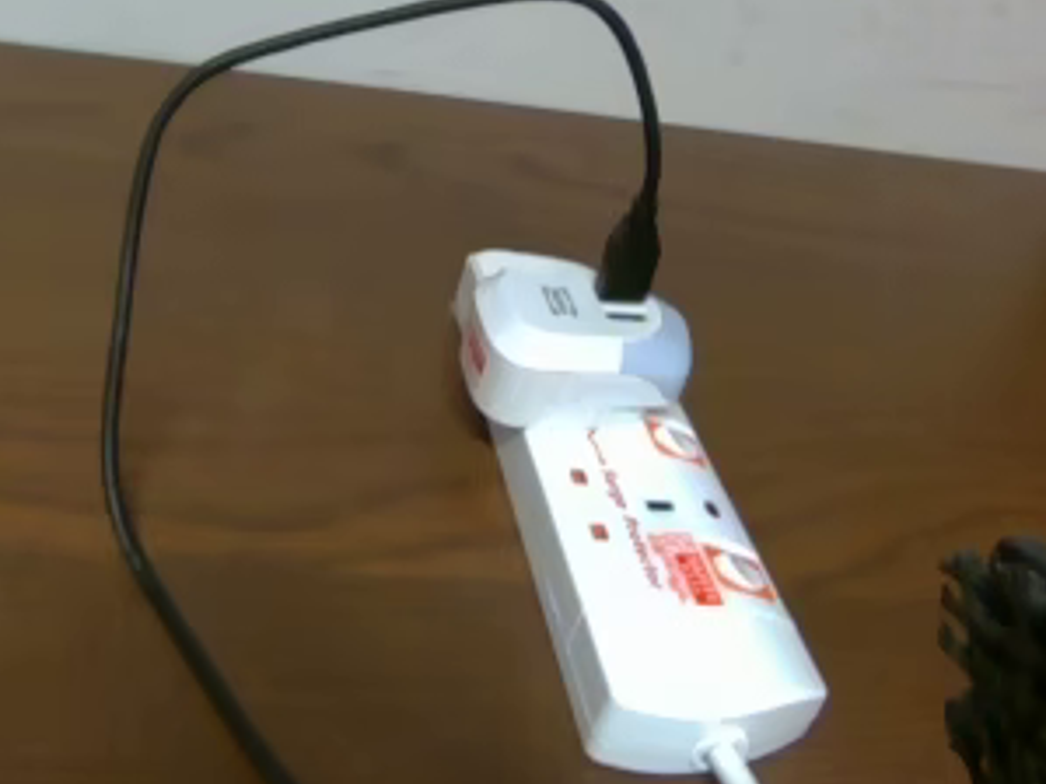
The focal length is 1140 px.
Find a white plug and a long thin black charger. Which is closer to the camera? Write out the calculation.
White plug: at (690, 680), depth ≈ 26.8 cm
Long thin black charger: at (631, 253), depth ≈ 35.3 cm
Comparison: 26.8 < 35.3
Closer to the camera: white plug
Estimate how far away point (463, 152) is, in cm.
56.2
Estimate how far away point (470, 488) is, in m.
0.35
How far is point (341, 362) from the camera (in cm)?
39.8
